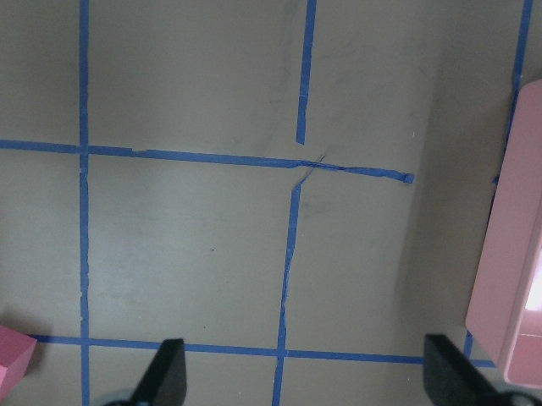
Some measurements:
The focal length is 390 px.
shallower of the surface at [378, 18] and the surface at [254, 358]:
The surface at [378, 18]
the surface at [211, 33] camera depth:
42.0 cm
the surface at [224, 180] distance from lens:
44.9 cm
